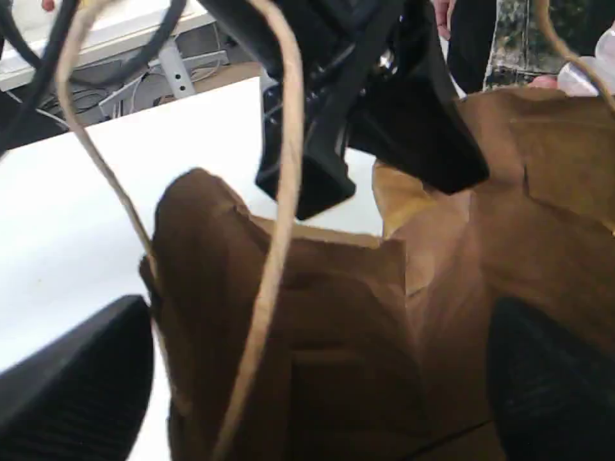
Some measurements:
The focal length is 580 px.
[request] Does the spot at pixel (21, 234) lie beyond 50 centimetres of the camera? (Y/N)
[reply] Y
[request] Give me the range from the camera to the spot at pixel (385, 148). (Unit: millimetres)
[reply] 210 millimetres
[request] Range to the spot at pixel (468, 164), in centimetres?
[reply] 21.5 centimetres
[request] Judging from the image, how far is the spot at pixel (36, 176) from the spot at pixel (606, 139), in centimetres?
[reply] 79.7 centimetres
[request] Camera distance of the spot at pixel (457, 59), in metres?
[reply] 0.760 metres
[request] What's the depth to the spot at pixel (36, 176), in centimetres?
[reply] 83.6 centimetres
